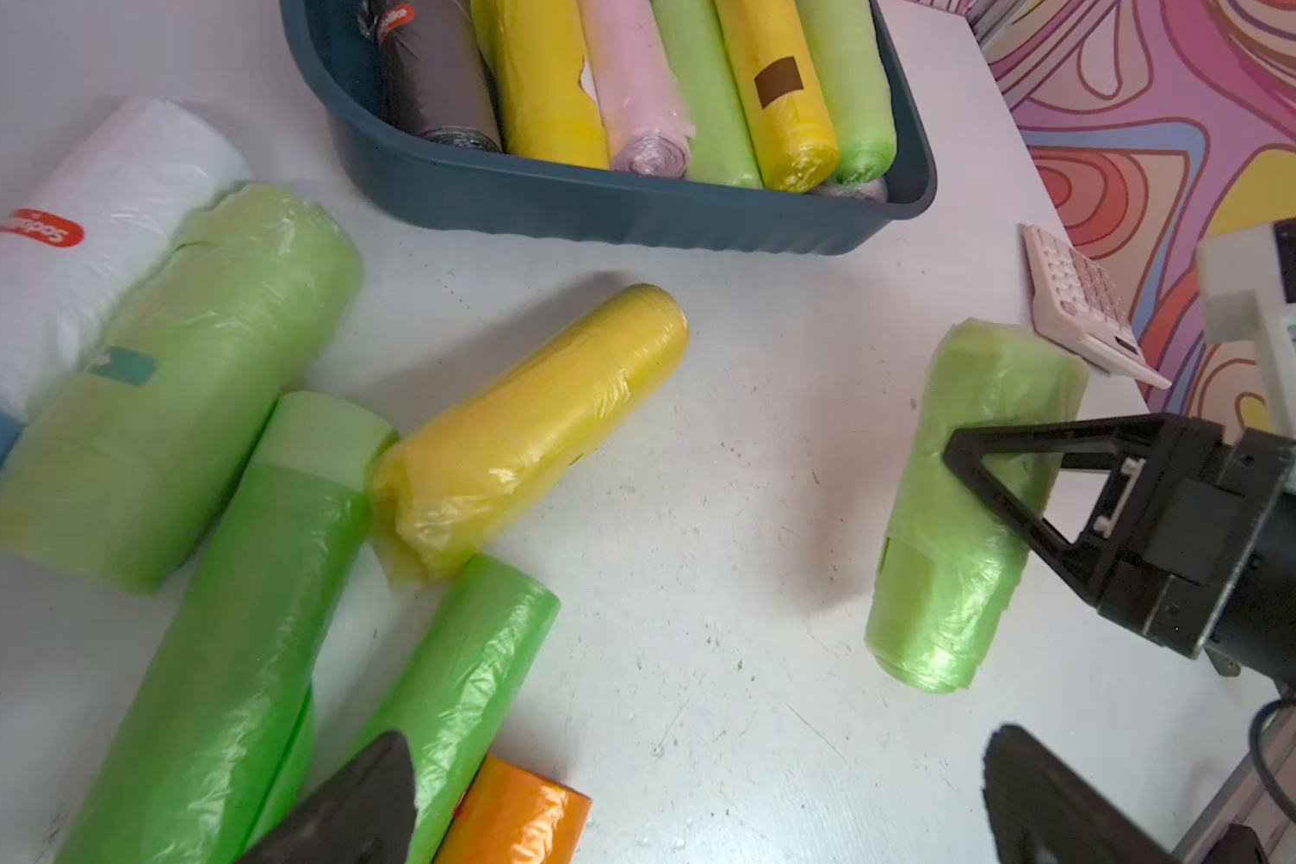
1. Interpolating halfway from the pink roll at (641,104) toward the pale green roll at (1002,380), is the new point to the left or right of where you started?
right
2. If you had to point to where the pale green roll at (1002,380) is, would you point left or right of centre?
right
